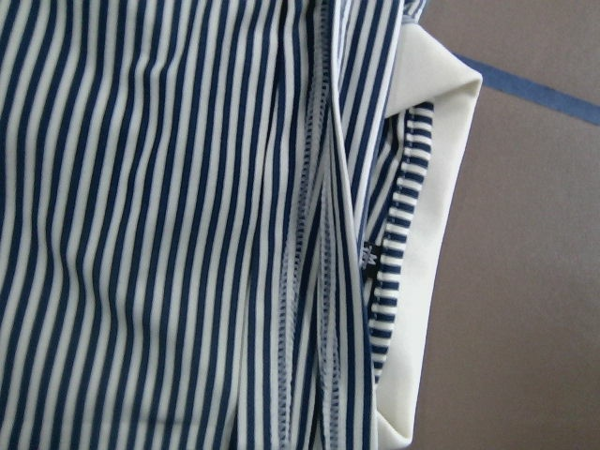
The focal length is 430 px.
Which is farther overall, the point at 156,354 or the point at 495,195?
the point at 495,195

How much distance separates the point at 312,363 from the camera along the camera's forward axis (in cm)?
17.2

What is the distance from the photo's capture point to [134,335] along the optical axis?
160mm

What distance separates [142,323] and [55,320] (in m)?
0.029

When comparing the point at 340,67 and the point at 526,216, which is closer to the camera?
the point at 340,67

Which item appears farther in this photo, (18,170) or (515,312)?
(515,312)

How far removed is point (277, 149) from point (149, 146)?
1.87 inches

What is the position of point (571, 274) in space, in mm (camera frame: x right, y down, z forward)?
(139, 26, 222)

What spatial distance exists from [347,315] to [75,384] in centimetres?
10.0

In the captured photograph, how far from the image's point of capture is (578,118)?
0.221 m

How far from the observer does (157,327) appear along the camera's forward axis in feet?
0.524

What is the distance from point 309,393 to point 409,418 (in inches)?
1.85

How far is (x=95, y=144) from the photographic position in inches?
6.01

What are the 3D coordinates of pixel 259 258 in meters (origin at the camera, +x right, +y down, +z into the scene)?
(-0.016, 0.013, 0.168)

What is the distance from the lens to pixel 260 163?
169 mm

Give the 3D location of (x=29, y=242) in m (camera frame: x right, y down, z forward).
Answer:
(-0.094, 0.006, 0.149)

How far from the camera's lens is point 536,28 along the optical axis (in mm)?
213

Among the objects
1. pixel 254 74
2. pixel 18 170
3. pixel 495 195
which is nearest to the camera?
pixel 18 170

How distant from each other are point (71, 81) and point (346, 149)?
0.101 metres

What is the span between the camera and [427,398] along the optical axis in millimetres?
200

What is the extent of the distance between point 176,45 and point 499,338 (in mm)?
193

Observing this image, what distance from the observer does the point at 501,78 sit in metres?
0.208

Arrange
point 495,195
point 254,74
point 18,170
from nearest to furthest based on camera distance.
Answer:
point 18,170 → point 254,74 → point 495,195
